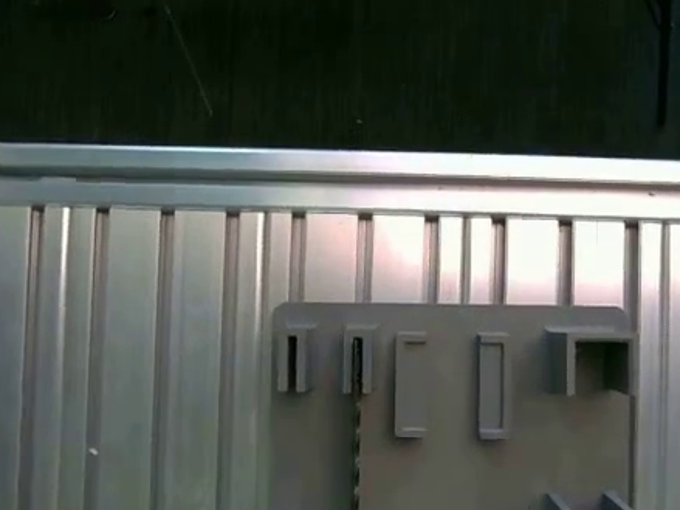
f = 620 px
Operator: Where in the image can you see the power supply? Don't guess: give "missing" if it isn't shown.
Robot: missing
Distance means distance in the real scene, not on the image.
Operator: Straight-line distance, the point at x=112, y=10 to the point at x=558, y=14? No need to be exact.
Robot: about 34 in
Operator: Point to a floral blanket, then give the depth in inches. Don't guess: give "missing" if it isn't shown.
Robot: missing
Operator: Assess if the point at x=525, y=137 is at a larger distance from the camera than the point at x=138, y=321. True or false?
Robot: true
